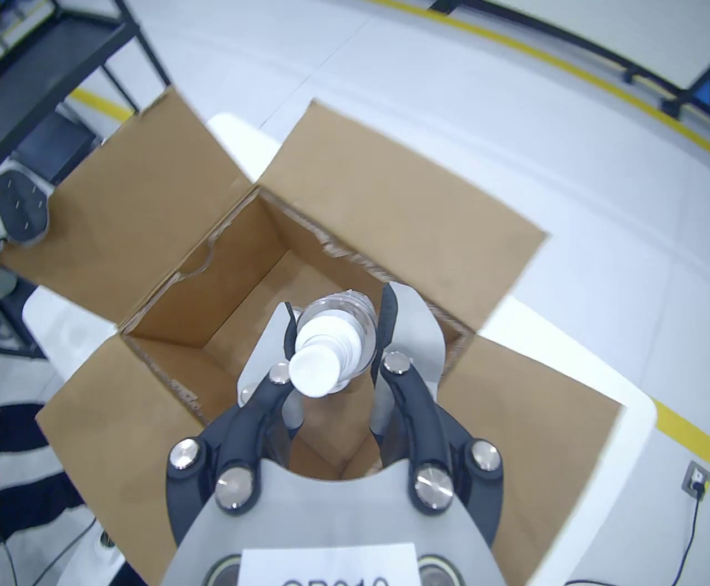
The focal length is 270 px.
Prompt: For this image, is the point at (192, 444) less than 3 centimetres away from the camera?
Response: no

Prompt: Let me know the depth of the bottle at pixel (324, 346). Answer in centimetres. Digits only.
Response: 8.5

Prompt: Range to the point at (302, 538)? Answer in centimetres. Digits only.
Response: 5.1

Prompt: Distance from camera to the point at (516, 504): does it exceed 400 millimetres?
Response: no

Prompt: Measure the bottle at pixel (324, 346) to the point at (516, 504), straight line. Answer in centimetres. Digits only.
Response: 21.0

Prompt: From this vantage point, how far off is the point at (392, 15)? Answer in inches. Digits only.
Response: 61.2

